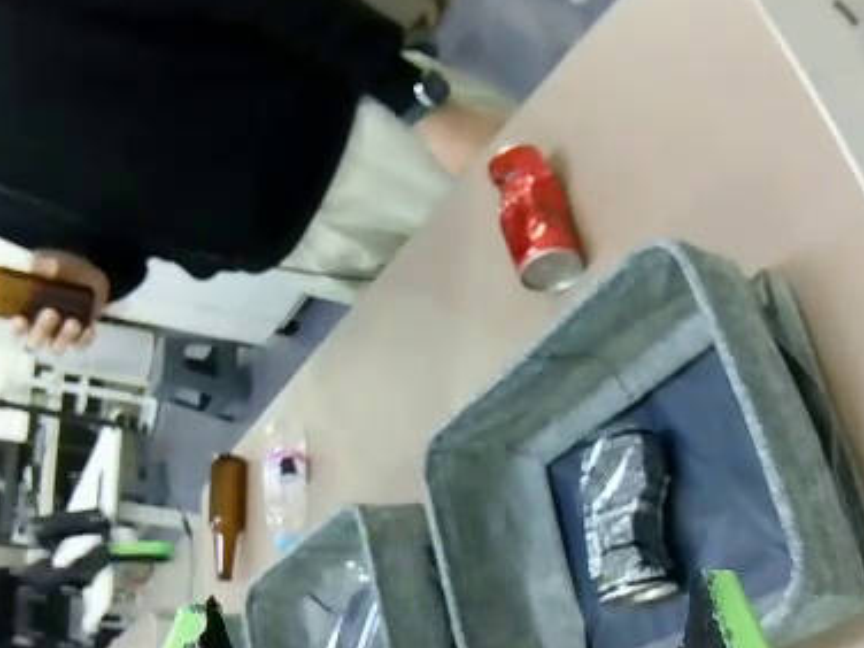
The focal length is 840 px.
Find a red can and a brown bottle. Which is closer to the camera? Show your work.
Red can: at (536, 219), depth ≈ 64.8 cm
Brown bottle: at (230, 472), depth ≈ 124.7 cm
Depths: 64.8 < 124.7
Closer to the camera: red can
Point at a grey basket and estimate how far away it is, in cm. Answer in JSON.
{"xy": [382, 536], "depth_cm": 69.7}
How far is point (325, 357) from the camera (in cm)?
106.9
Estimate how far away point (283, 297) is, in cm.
336.9
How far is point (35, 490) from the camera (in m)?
5.104
